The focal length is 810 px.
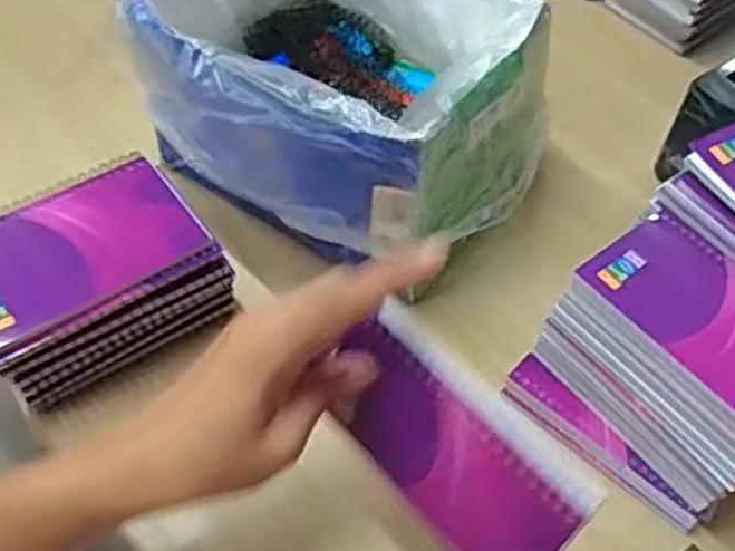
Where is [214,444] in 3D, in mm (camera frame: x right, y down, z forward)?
(-61, 68, 328)

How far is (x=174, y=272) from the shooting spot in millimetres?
455

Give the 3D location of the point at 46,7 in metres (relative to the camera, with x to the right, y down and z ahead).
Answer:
(-0.283, -0.237, 0.733)

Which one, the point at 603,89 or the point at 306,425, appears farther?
the point at 603,89

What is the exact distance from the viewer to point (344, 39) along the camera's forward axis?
2.005 feet

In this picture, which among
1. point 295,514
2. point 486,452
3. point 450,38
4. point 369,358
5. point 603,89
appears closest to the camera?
point 486,452

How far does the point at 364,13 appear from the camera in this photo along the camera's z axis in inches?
24.15

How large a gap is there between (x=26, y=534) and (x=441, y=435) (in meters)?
0.174

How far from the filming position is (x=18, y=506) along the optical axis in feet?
1.117

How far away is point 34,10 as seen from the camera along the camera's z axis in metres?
0.739

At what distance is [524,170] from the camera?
52.9 cm

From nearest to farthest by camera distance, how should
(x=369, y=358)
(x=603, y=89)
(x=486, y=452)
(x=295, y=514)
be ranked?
(x=486, y=452)
(x=369, y=358)
(x=295, y=514)
(x=603, y=89)

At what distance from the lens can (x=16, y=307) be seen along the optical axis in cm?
49.7

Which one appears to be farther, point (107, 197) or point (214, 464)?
point (107, 197)

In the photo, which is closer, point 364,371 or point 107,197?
point 364,371

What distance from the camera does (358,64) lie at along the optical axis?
611 millimetres

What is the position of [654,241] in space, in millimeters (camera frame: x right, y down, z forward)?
(161, -19, 446)

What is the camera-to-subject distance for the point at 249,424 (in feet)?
1.073

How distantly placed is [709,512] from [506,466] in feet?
0.650

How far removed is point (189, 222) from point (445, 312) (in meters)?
0.174

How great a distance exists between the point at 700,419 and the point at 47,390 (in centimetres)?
35.3

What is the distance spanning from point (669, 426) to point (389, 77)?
329 millimetres
